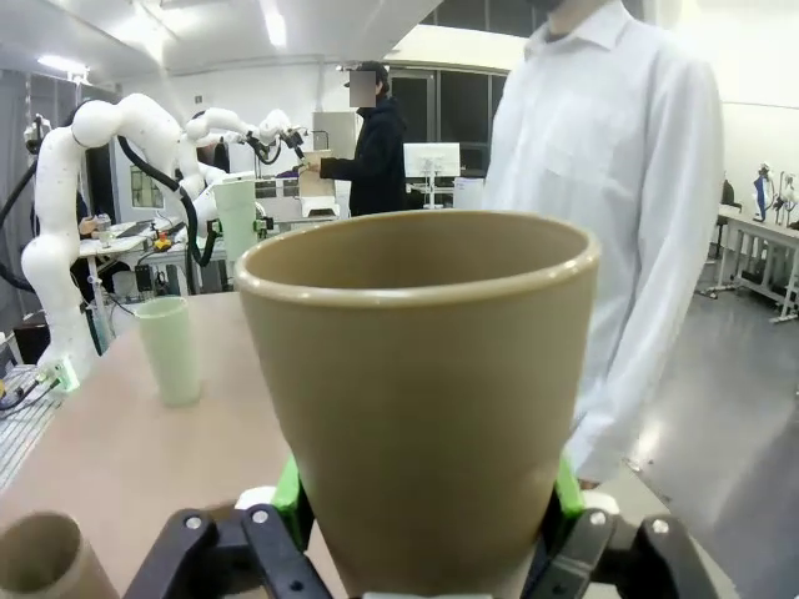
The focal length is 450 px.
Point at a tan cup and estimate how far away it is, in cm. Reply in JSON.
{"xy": [420, 336], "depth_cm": 6.0}
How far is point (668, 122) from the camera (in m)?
0.428
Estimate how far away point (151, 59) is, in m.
4.155
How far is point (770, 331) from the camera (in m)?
2.957
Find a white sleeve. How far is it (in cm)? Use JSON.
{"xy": [683, 180], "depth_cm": 43.8}
